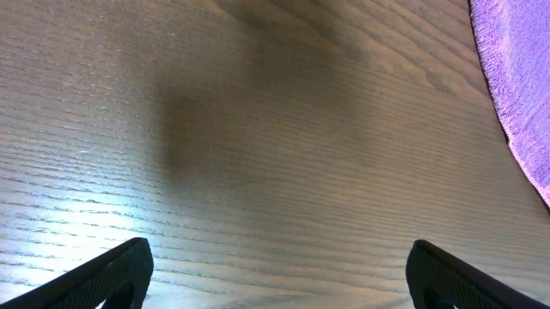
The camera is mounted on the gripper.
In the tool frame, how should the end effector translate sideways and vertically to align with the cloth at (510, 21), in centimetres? 21.7 centimetres to the right, 7.1 centimetres up
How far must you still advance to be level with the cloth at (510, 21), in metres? about 0.215 metres
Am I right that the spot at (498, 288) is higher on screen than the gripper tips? no
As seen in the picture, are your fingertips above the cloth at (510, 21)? no
